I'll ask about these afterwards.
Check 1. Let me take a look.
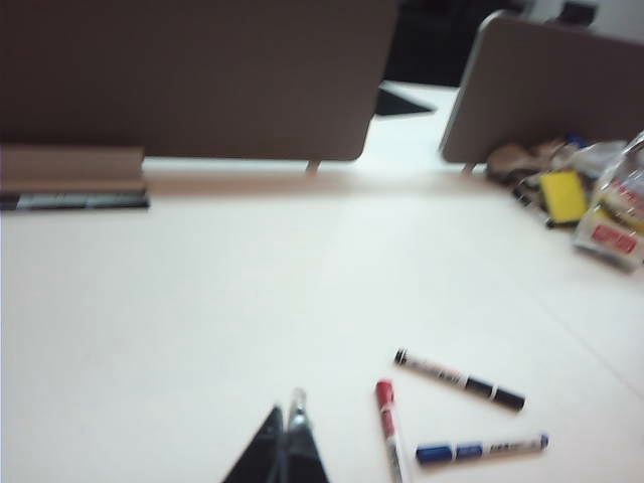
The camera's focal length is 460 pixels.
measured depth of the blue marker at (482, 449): 434mm.
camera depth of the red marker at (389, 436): 427mm.
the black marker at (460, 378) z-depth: 513mm.
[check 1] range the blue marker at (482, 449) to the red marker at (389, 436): 89mm.
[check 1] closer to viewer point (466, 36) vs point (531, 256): Point (531, 256).
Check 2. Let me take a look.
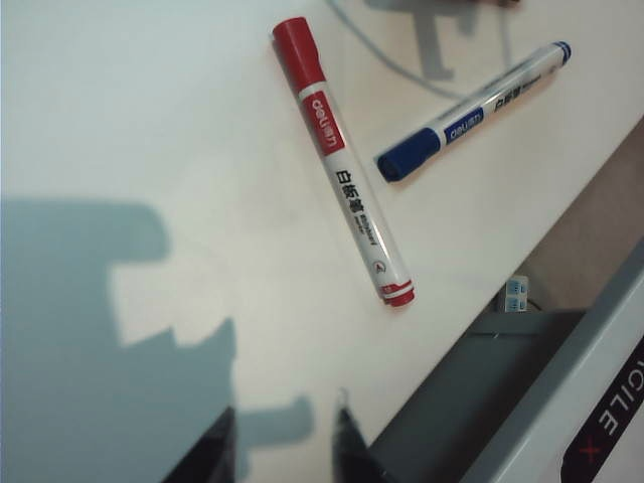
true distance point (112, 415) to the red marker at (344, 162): 145mm.
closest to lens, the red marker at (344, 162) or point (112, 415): Point (112, 415).
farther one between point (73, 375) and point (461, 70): Point (461, 70).
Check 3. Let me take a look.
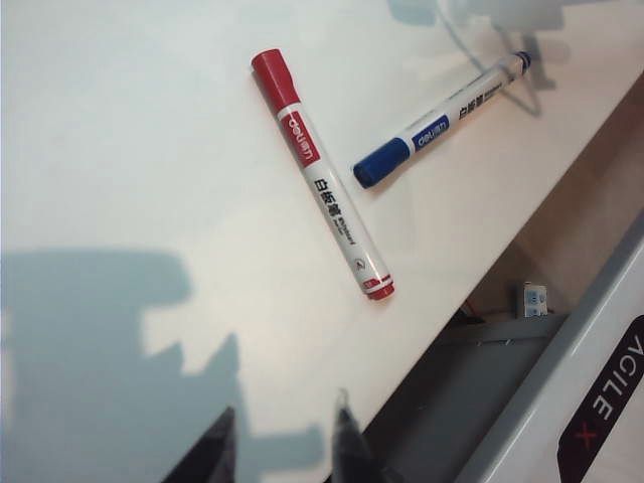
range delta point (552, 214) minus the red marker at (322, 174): 952mm.
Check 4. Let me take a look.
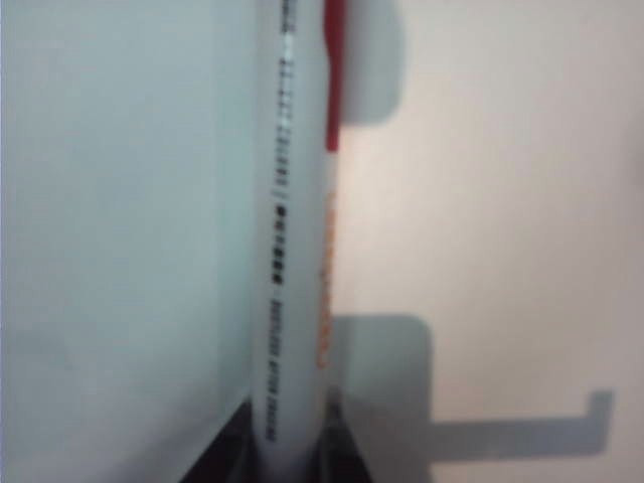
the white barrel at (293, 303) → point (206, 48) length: 48mm.
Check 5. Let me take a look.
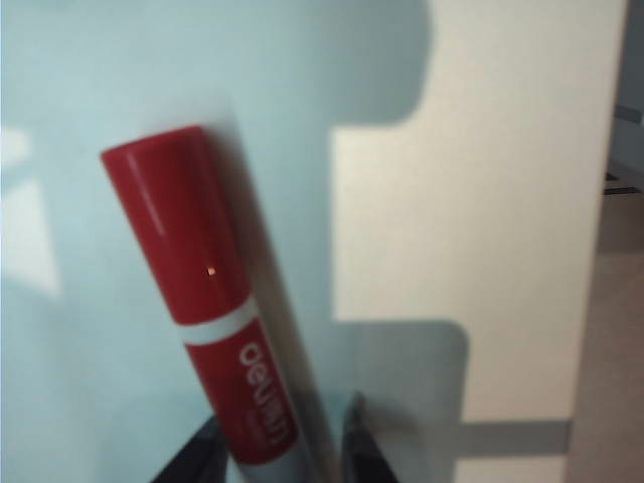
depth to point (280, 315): 91mm.
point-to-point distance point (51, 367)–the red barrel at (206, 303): 47mm.
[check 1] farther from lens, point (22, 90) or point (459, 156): Point (459, 156).
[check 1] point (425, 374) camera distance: 515mm.
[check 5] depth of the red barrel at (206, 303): 75mm.
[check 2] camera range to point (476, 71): 261mm.
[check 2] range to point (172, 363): 192mm.
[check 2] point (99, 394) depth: 182mm.
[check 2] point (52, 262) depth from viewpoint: 180mm.
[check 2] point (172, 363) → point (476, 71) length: 221mm.
